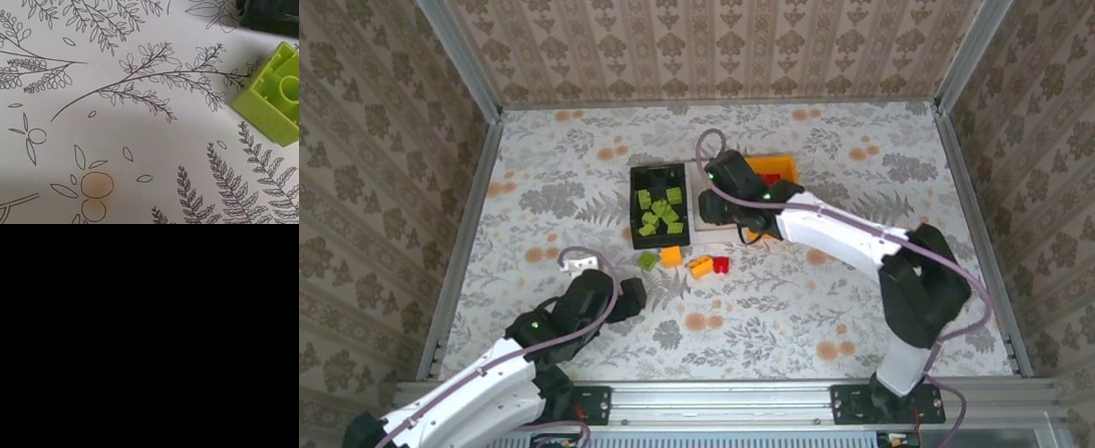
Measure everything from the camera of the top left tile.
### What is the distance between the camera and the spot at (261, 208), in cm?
Roughly 16.8 cm from the viewpoint.

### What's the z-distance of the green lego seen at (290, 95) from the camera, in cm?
It's about 17.2 cm away.

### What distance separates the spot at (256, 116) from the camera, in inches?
About 6.8 in from the camera.

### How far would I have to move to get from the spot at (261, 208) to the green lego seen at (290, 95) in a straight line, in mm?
Roughly 52 mm in a straight line.

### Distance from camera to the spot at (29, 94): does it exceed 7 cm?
Yes.

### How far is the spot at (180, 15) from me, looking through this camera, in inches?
Its depth is about 7.6 in.

